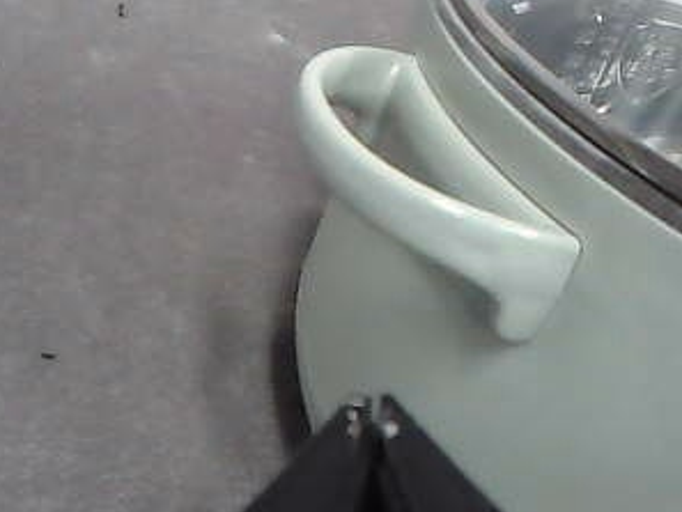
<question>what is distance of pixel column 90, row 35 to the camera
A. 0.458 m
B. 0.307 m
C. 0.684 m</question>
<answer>A. 0.458 m</answer>
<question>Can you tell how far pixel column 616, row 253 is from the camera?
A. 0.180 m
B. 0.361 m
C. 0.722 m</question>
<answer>A. 0.180 m</answer>
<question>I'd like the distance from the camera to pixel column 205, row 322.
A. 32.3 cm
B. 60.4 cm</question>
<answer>A. 32.3 cm</answer>
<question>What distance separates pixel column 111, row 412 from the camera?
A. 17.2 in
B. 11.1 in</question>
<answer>B. 11.1 in</answer>
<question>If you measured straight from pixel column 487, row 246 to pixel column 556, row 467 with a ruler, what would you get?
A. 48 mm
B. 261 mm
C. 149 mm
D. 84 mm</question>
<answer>A. 48 mm</answer>
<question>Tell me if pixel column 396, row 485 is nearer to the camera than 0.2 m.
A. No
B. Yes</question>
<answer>B. Yes</answer>
